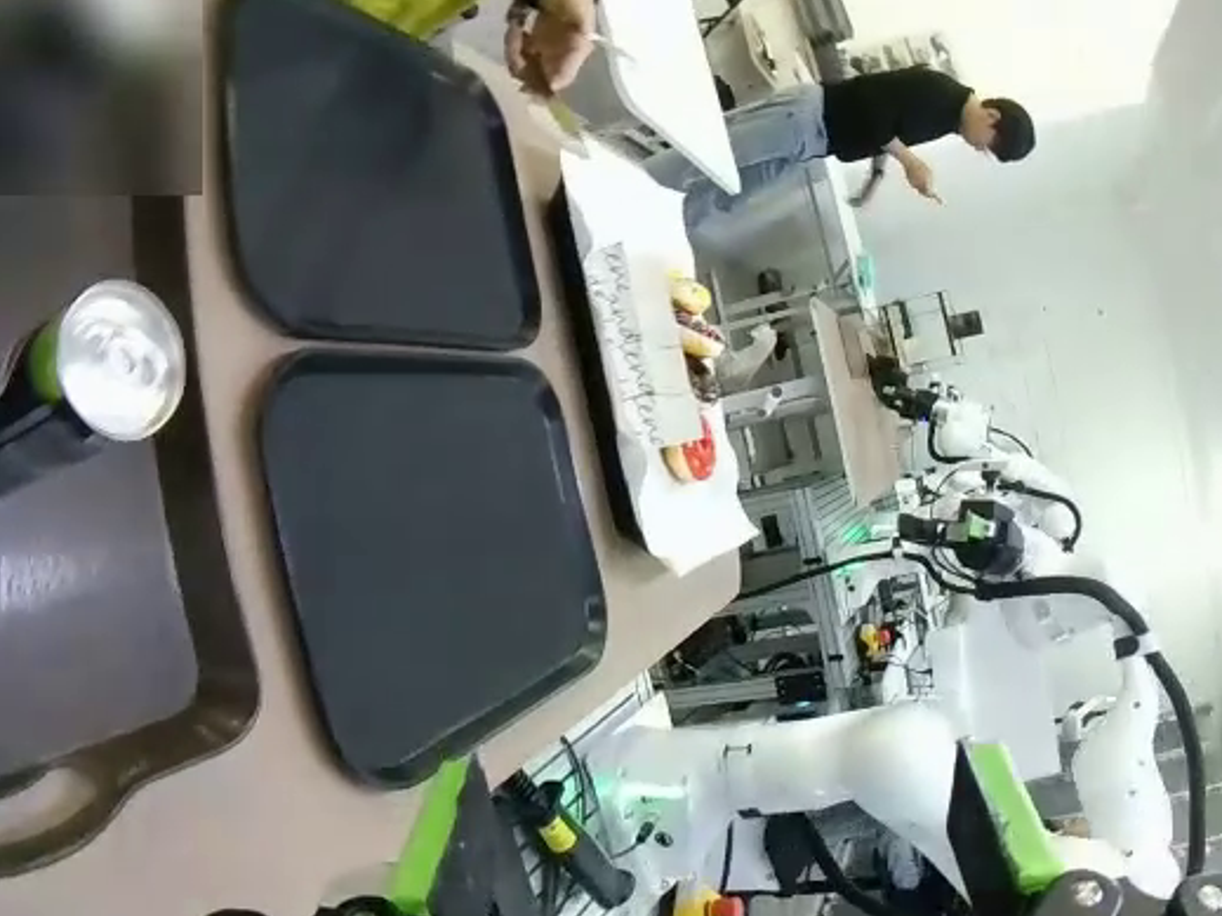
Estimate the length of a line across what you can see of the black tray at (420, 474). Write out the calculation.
Real size ~ 25.9 cm
Opposite edges: (390, 357), (480, 737)
Apparent size = sqrt((480 - 390)**2 + (737 - 357)**2) = 391 px
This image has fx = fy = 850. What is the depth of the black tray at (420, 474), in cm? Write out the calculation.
Distance from the camera = focal length * real size / apparent size = 850 * 25.9 / 391 = 56.3 cm
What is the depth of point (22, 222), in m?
0.283
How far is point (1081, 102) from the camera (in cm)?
388.2
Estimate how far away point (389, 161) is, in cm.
56.4
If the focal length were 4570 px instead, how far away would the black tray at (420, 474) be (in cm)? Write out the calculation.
Distance from the camera = focal length * real size / apparent size = 4570 * 25.9 / 391 = 302.7 cm
